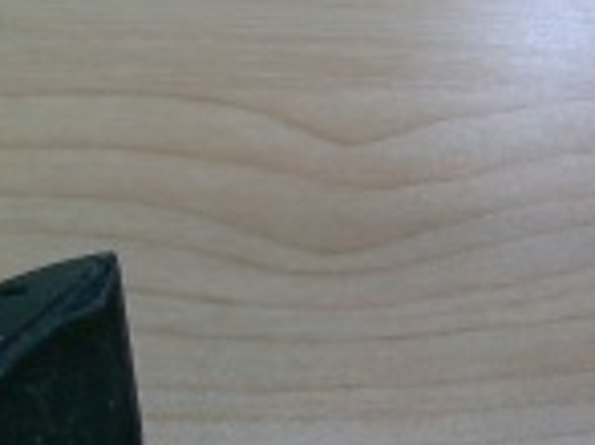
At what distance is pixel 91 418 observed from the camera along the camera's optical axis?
85mm

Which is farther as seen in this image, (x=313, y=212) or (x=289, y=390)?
(x=313, y=212)

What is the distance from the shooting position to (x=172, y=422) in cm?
12.8

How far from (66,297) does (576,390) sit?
76mm

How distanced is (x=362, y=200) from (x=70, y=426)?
0.080 m

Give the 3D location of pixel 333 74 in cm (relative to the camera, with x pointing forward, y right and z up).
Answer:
(17.3, 0.8, 2.8)

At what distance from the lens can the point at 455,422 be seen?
0.405ft

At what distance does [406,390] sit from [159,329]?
0.126ft

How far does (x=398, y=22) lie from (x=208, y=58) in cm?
3.9

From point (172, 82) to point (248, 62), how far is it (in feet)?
0.049

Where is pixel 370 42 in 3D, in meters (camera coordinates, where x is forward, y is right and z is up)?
(0.179, 0.015, 0.036)

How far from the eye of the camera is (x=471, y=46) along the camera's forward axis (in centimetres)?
17.7

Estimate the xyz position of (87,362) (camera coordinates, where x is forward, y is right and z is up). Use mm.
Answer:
(85, -19, -13)

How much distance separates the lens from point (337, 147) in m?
0.161

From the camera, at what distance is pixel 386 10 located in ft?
0.610

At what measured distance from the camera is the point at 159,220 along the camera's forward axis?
0.499 feet

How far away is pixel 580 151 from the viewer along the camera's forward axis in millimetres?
156

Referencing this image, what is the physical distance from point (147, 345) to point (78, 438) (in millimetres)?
53

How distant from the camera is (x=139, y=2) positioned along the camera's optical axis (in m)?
0.190
